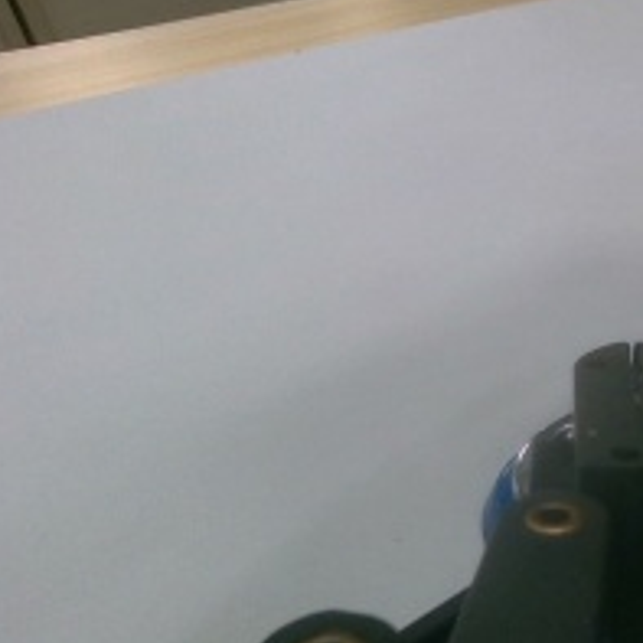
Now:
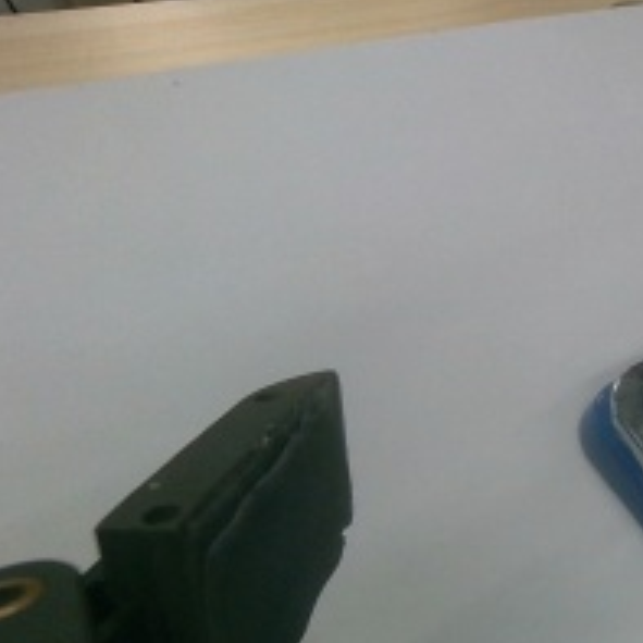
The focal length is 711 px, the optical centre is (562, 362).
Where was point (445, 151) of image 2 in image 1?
[308, 184]
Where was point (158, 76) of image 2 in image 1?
out of view
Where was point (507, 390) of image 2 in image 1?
[385, 481]
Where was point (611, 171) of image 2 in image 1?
[515, 182]
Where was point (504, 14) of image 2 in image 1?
[391, 29]
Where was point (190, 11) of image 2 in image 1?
[16, 64]
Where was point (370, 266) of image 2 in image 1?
[203, 339]
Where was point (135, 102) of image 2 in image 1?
out of view
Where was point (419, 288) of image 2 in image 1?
[268, 360]
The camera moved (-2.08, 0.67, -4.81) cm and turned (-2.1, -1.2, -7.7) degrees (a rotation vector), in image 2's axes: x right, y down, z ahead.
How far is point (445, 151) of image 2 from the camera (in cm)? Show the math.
Match in image 1: (308, 184)
Lens distortion: small
Corrected for the turn = (308, 184) rotated by (2.1, 1.2, 7.7) degrees = (350, 126)
Parallax in x = 350 - 445 = -95 px
Pixels from centre = 350 - 562 = -212 px
Depth = (focal length * move right - pixels from centre * move ahead) / parallax = (711 * (-2.08) - (-212) * (-4.81)) / (-95) = (-1478.88 - 1019.72) / (-95) = -2498.6 / (-95) = 26.3 cm
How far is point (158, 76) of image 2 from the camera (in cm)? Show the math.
Match in image 1: out of view, so can't triangulate
Depth ≈ 26.0 cm
